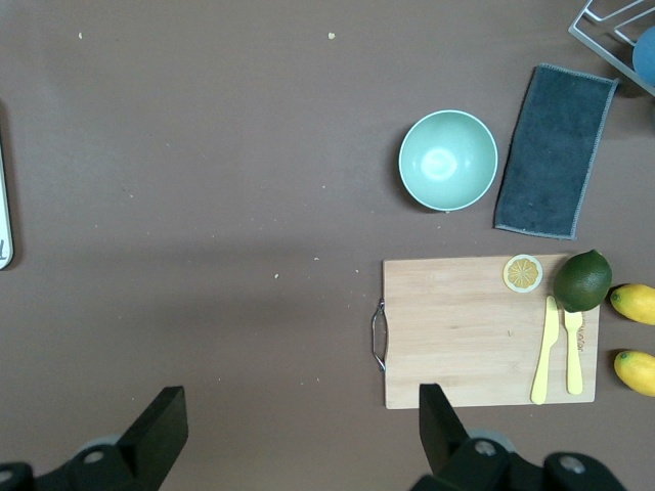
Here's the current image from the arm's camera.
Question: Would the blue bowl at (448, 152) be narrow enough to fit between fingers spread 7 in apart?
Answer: Yes.

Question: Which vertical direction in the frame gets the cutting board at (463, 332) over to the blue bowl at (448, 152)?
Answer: Up.

